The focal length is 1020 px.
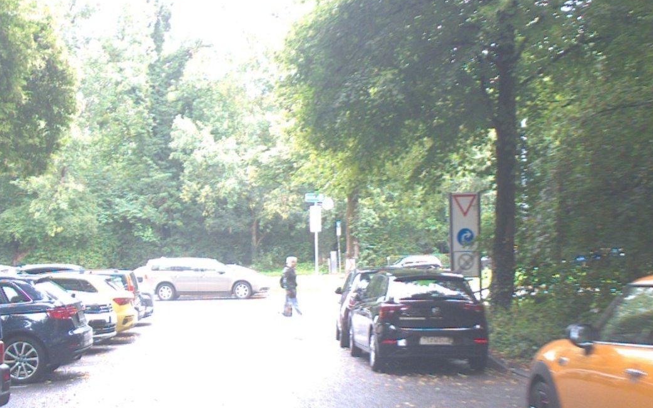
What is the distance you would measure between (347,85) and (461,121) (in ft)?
9.76

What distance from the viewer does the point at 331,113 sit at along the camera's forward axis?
66.9 ft

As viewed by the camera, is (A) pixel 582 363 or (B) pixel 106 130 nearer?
(A) pixel 582 363

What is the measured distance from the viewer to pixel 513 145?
811 inches

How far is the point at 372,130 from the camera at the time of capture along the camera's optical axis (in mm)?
23721

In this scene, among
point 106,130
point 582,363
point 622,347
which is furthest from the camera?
point 106,130

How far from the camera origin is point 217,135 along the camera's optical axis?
75.4 metres

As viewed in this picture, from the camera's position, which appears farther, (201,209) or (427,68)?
(201,209)

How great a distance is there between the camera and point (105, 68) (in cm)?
6692

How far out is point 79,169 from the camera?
77.0 meters

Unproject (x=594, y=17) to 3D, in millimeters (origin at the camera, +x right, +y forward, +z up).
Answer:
(4369, 17013, 2906)

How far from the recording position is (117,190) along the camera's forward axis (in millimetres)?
75769

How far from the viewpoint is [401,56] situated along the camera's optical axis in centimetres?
2236

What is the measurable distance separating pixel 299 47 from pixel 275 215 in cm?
5161

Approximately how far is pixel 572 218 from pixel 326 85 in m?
7.51

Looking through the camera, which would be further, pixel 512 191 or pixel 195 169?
pixel 195 169

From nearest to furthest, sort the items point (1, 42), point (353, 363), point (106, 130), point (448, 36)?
point (353, 363) < point (1, 42) < point (448, 36) < point (106, 130)

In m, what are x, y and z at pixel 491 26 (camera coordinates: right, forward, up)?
(2.96, 18.62, 3.04)

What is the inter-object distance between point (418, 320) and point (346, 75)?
733 centimetres

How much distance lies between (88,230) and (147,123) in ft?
29.3

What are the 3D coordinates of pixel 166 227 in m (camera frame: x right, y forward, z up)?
(-12.37, 77.97, -1.73)

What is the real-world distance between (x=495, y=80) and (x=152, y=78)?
57416mm

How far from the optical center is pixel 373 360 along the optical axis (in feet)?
52.8
